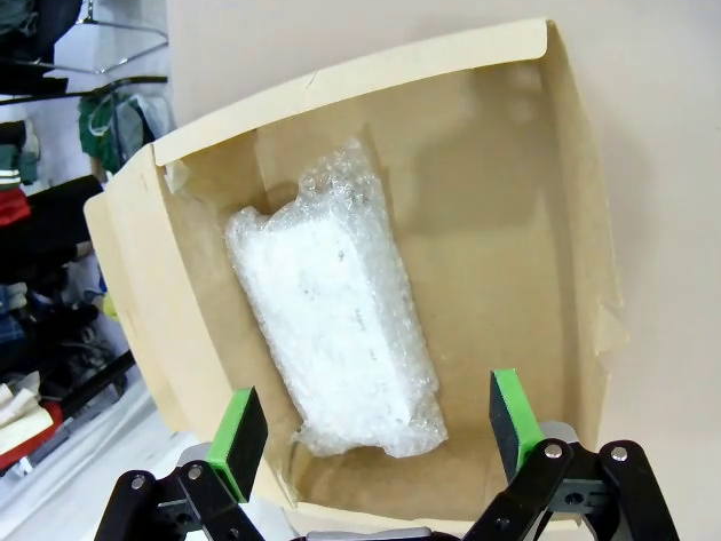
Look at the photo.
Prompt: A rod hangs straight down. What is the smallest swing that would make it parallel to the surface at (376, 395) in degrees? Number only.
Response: 81

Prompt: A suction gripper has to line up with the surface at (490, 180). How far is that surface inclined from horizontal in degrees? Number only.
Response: 2

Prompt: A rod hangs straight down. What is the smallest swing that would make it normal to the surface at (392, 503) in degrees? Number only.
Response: 85

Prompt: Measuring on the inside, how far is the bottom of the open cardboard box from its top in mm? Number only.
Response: 89

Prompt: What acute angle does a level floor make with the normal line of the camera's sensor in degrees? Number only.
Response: 61

